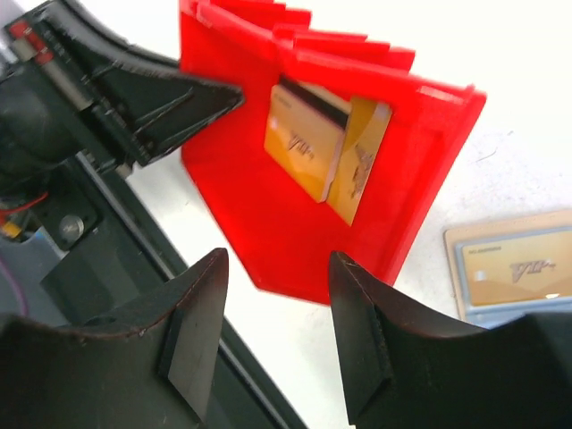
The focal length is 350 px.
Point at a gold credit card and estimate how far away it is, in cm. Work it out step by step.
Location: (521, 267)
Endpoints: (513, 235), (522, 300)
Apparent size = √((522 - 513)² + (300 - 235)²) = 66 px
Real size ≈ 5.7 cm
Depth = focal length × real size / apparent size = 350 × 5.7 / 66 = 30.2 cm
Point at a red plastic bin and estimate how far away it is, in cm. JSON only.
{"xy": [282, 234], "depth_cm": 21.3}
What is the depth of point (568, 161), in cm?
28.4
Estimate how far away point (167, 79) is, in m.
0.22
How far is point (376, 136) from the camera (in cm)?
18.9
